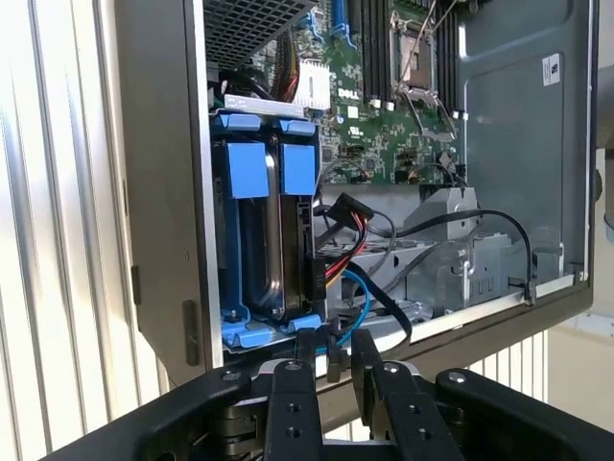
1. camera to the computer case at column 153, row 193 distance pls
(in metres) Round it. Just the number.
0.22
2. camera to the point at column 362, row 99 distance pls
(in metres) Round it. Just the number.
0.40
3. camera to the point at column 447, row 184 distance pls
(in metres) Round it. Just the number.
0.49
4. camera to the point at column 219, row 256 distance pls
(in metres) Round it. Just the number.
0.24
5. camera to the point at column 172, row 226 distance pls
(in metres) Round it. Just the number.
0.19
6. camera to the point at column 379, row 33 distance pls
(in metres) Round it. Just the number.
0.41
